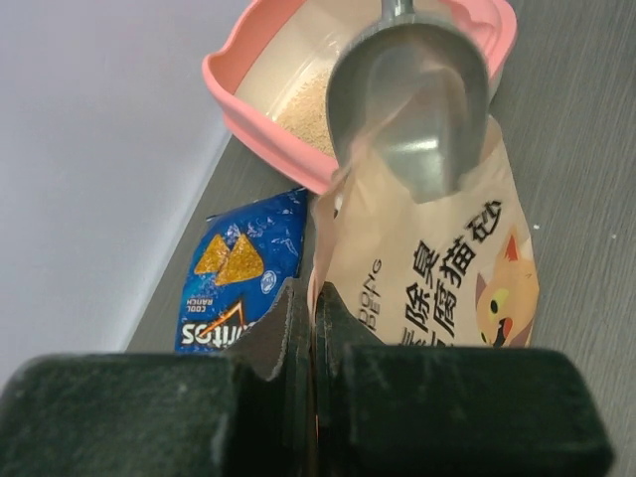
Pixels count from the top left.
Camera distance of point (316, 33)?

approximately 0.614 m

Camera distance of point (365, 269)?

approximately 0.169 m

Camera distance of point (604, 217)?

approximately 0.355 m

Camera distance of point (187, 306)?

approximately 0.524 m

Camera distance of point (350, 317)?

approximately 0.103 m

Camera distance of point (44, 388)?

approximately 0.032 m

